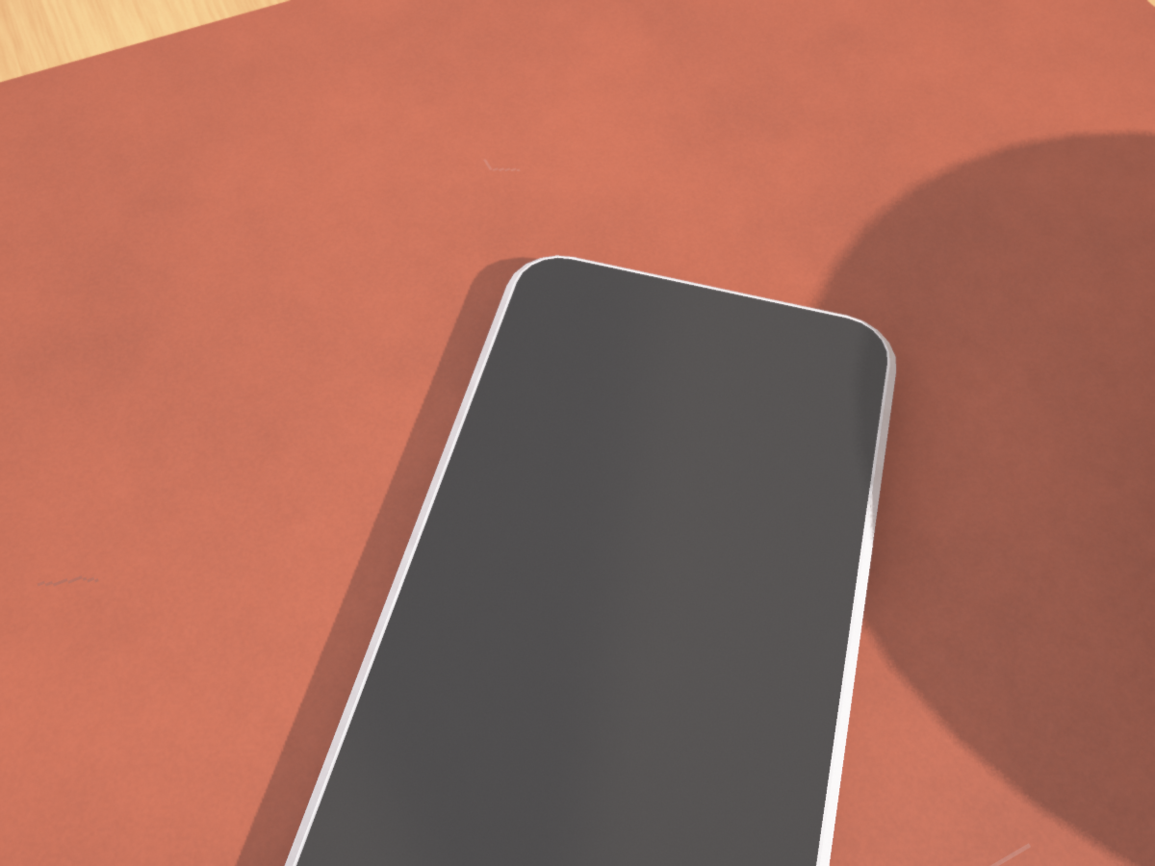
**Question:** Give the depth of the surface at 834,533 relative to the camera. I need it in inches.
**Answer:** 7

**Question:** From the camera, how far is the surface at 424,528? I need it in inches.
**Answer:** 7

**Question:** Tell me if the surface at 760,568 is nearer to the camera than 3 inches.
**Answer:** nope

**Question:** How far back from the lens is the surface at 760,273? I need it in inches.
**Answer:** 9

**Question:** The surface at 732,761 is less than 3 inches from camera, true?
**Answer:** nope

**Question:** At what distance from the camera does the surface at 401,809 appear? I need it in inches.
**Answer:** 6

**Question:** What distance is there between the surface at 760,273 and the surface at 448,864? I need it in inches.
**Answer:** 5

